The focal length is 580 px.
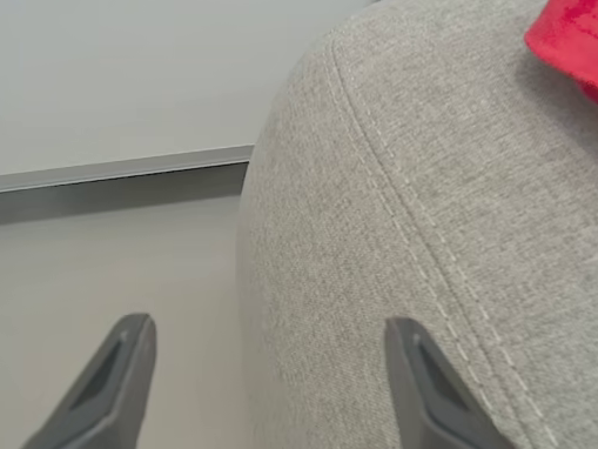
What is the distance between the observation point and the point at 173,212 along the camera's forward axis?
0.645m

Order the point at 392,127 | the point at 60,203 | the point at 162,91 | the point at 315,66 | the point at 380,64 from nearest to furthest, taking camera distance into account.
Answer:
the point at 392,127 → the point at 380,64 → the point at 315,66 → the point at 162,91 → the point at 60,203

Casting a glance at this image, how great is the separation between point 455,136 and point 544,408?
8.7cm

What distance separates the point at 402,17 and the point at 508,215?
11.7cm

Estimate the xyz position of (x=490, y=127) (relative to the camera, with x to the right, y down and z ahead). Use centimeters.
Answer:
(5.5, -2.8, 17.7)

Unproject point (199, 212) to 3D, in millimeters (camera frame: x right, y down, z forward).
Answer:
(-112, -13, 646)

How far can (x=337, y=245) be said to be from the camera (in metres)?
0.188

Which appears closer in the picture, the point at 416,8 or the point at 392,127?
the point at 392,127

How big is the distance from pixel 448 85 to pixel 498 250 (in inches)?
2.75

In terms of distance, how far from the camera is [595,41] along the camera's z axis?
0.161 meters

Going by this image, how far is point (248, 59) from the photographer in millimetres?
550

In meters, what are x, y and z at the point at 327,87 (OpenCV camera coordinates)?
(0.011, -0.053, 0.235)

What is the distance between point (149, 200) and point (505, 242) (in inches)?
21.79

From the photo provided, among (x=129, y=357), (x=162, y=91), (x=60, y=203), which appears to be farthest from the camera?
(x=60, y=203)

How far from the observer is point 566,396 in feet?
0.400

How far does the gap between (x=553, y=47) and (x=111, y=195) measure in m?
0.571

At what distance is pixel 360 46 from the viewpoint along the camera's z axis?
0.784ft

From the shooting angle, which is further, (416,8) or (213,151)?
(213,151)

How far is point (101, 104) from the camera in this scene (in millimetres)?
543

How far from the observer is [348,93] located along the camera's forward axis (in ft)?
0.729

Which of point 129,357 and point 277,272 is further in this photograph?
point 277,272

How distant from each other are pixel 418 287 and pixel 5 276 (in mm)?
531

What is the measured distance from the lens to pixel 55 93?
1.720 ft
